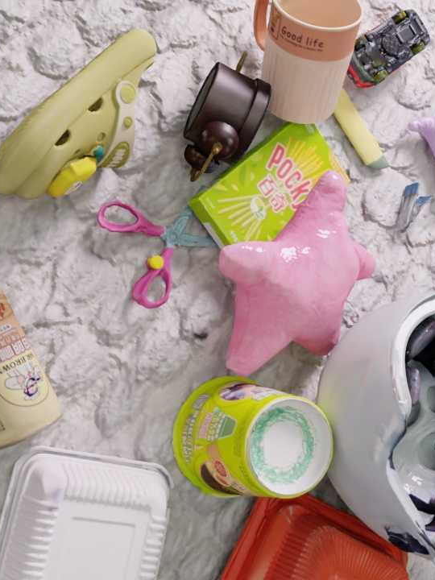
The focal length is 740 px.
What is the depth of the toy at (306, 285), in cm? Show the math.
Endpoints: (324, 172), (324, 355)
Physical size: about 16.8 cm
Size in pixels = 355 - 172 = 183 px
Depth = focal length * physical size / size in pixels = 740 * 16.8 / 183 = 67.9 cm
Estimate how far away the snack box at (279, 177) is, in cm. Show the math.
Endpoints: (209, 235), (328, 145)
Physical size: about 14.4 cm
Size in pixels = sqrt((328 - 209)^2 + (235 - 145)^2) = 149 px
Depth = focal length * physical size / size in pixels = 740 * 14.4 / 149 = 71.5 cm
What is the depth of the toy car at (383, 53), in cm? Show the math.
Endpoints: (348, 75), (421, 20)
Physical size: about 9.8 cm
Size in pixels = sqrt((421 - 348)^2 + (75 - 20)^2) = 91 px
Depth = focal length * physical size / size in pixels = 740 * 9.8 / 91 = 79.7 cm
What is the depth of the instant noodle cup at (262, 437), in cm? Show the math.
Endpoints: (172, 437), (332, 437)
Physical size: about 13.7 cm
Size in pixels = 332 - 172 = 160 px
Depth = focal length * physical size / size in pixels = 740 * 13.7 / 160 = 63.4 cm
